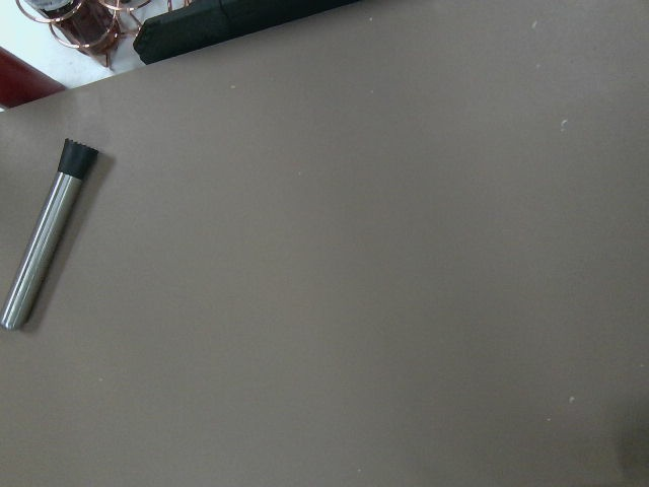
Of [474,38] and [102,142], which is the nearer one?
[474,38]

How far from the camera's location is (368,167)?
0.470m

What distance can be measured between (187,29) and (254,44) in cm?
6.7

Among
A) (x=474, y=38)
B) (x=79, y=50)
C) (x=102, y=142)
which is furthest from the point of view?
(x=79, y=50)

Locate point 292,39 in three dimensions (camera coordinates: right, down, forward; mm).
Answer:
(-34, -214, 487)

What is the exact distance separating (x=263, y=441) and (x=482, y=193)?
32.2 centimetres

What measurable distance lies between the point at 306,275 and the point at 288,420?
142 millimetres

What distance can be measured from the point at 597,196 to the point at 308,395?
0.335 m

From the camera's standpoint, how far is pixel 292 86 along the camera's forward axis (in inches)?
19.01

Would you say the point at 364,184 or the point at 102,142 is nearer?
the point at 364,184

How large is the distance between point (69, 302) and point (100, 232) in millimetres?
80

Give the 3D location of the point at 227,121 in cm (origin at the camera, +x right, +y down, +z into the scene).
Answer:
(-10.1, -12.9, 48.7)

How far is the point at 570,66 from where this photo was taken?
18.01 inches

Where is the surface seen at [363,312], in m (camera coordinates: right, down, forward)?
(0.038, 0.065, 0.460)

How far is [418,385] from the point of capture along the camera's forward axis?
450mm

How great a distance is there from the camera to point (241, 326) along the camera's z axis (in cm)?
47.1

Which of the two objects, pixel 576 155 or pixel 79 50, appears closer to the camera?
pixel 576 155

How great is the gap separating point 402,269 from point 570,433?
21.5cm

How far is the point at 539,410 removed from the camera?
43.8 cm

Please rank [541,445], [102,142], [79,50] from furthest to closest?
[79,50] > [102,142] > [541,445]

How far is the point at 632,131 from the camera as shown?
0.448 m

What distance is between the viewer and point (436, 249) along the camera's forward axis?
45.8 cm

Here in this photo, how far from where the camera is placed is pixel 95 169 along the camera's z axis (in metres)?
0.497
